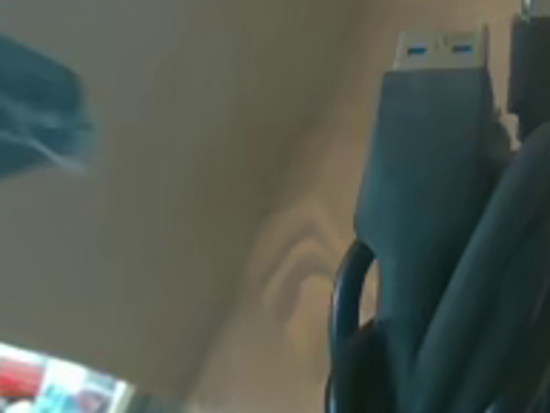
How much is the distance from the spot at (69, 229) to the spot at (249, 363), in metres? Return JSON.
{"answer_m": 0.221}

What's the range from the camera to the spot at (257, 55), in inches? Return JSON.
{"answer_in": 34.1}

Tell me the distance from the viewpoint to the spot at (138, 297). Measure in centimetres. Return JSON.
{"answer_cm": 89.2}

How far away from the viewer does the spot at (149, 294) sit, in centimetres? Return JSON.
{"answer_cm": 89.3}

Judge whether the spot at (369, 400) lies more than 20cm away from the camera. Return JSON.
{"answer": false}

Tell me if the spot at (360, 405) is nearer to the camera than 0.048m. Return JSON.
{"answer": false}

